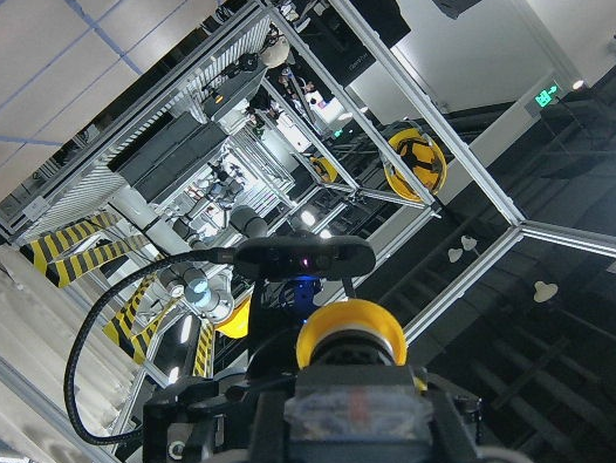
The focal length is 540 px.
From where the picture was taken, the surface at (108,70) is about one hundred four centimetres away.
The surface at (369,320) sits twenty centimetres from the camera.
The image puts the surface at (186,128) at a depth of two hundred ten centimetres.
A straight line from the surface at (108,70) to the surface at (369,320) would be ninety-nine centimetres long.
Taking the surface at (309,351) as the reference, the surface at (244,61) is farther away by two hundred three centimetres.
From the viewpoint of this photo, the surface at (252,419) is twenty-four centimetres away.
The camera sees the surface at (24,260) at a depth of two hundred twenty-three centimetres.
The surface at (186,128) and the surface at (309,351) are two hundred one centimetres apart.
